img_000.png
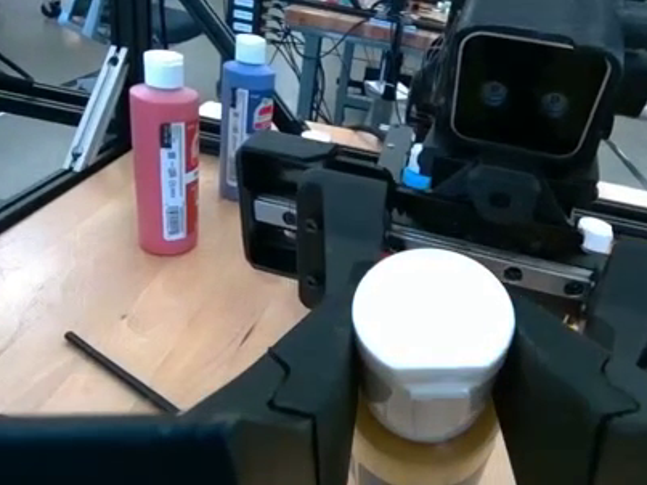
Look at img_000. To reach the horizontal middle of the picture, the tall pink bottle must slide right.
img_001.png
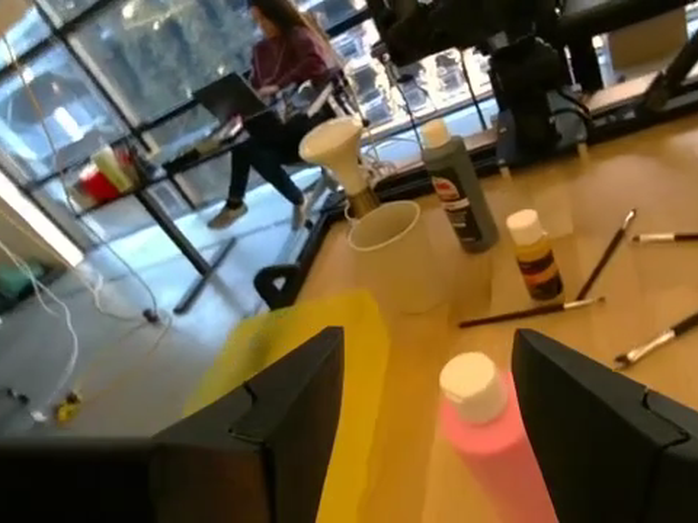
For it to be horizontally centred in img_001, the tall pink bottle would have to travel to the left.
